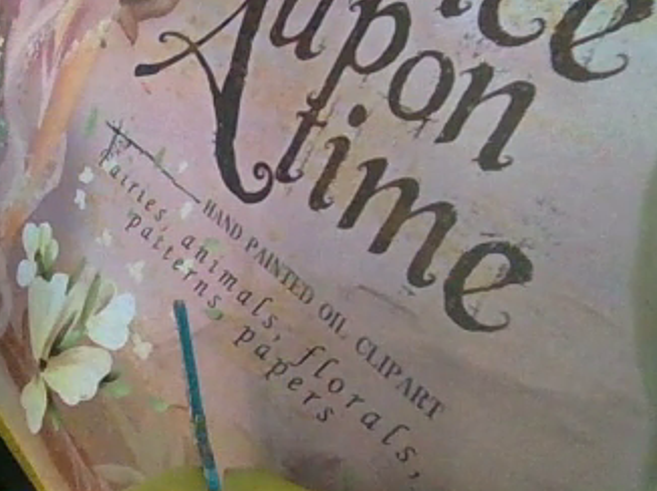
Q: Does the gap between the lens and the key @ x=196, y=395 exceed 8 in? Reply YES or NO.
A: NO
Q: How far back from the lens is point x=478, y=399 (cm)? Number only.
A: 8.7
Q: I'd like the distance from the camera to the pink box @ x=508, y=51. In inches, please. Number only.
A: 3.5
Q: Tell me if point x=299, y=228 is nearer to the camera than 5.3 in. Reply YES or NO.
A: YES
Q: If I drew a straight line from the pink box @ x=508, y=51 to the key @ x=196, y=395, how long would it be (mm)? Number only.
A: 60
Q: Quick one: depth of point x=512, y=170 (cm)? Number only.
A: 8.7
